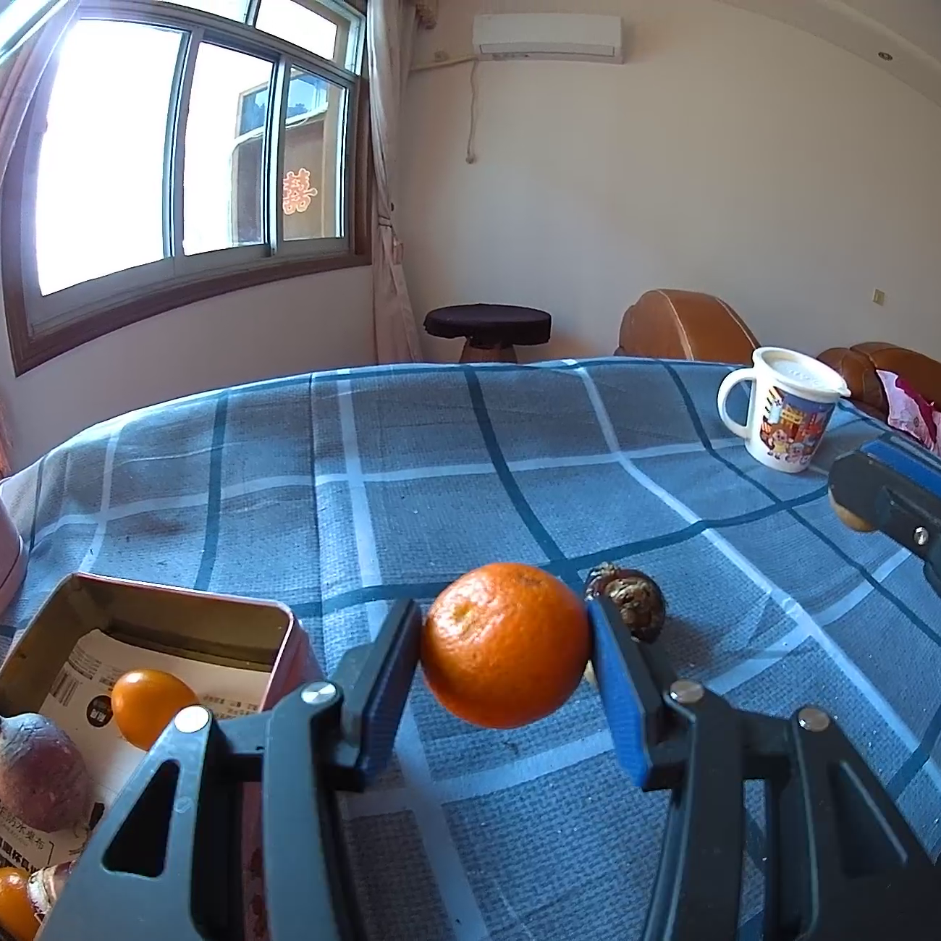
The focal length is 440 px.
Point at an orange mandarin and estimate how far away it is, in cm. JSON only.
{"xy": [507, 645], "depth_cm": 10.0}
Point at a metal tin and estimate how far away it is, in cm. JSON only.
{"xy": [154, 623], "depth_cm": 15.9}
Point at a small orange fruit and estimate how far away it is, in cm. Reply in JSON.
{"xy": [150, 706], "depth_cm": 11.5}
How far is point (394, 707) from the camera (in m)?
0.086
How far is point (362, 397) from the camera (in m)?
0.326
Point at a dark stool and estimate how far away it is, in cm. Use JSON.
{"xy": [488, 324], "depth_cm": 184.4}
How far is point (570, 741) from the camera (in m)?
0.153
